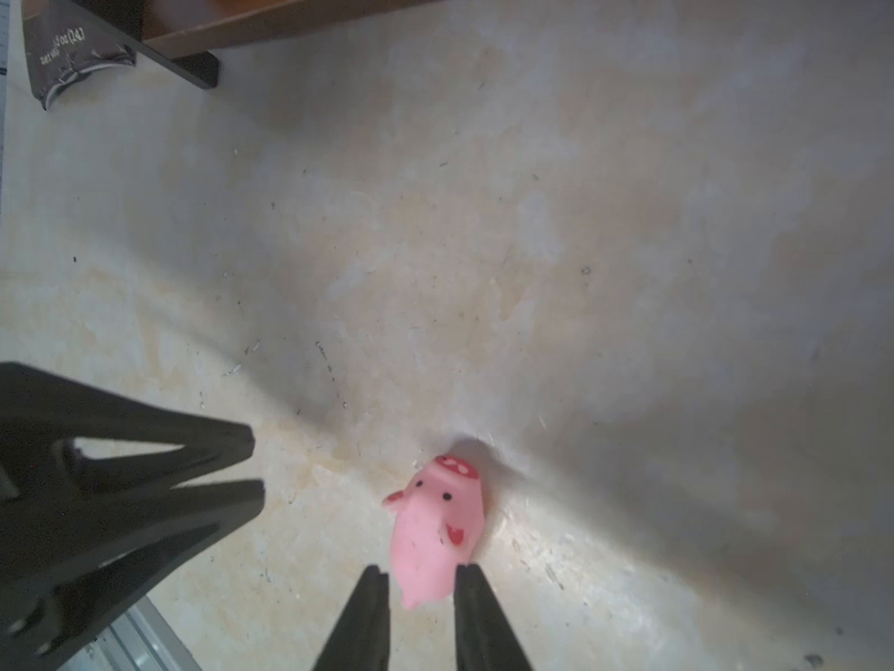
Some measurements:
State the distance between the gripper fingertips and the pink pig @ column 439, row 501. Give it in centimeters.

The pink pig @ column 439, row 501 is 3 cm away.

